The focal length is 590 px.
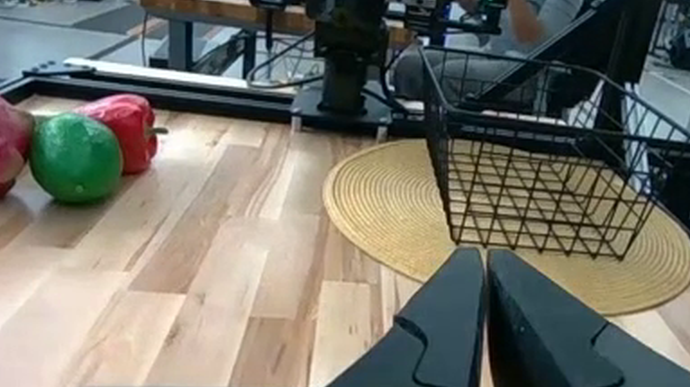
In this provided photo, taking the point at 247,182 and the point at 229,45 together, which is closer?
the point at 247,182

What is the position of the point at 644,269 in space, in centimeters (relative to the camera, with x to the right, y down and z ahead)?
(27.0, 6.9, 49.4)

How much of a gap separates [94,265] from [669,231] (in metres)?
0.53

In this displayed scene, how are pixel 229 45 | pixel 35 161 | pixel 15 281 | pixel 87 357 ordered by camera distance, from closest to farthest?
pixel 87 357 < pixel 15 281 < pixel 35 161 < pixel 229 45

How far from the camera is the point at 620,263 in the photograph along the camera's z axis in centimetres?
49.8

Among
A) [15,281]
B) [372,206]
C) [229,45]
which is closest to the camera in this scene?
[15,281]

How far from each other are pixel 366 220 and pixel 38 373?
27.2 cm

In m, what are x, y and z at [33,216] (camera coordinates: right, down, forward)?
(-0.237, 0.017, 0.493)

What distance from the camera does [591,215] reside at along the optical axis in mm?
590

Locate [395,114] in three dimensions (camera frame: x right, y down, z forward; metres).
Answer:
(0.067, -0.104, 0.758)

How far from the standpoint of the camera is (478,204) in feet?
1.92

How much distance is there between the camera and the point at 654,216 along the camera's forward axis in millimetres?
601

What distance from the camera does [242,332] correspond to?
0.38 metres

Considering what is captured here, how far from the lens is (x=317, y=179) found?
1.999ft

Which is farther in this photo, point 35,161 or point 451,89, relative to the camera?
point 451,89

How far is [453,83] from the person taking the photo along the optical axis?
2.488ft

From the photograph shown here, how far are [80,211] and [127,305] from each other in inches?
5.51

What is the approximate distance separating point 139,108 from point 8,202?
13.1 centimetres

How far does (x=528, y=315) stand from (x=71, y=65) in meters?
0.85

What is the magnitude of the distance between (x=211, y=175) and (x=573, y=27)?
1.526 ft

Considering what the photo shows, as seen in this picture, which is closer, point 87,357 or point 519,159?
point 87,357

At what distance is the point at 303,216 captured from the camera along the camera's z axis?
1.746 ft

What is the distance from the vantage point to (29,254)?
17.48 inches
